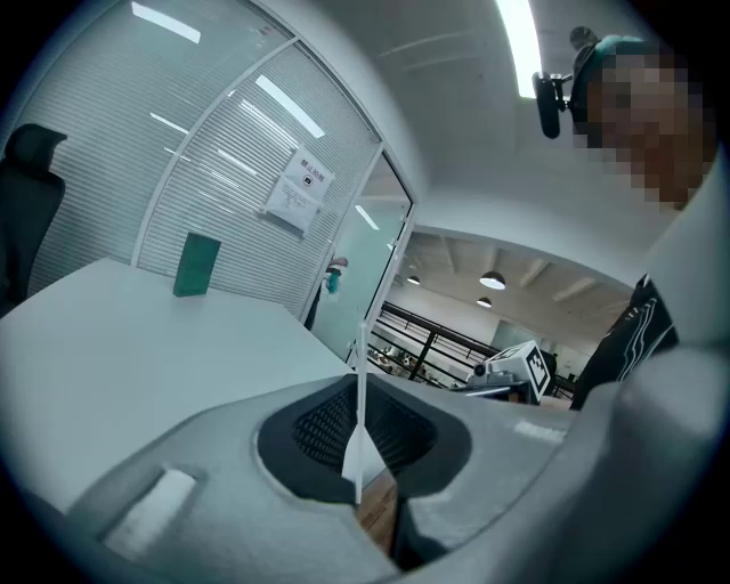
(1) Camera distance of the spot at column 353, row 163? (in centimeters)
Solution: ~119.4 cm
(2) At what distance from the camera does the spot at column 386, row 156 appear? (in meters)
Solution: ~1.469 m
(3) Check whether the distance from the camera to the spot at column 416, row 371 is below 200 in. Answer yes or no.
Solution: yes
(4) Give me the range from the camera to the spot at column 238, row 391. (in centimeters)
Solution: ~29.8 cm
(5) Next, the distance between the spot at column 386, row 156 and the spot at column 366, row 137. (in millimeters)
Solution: ~345 mm
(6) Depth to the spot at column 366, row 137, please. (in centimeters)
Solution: ~118.9 cm
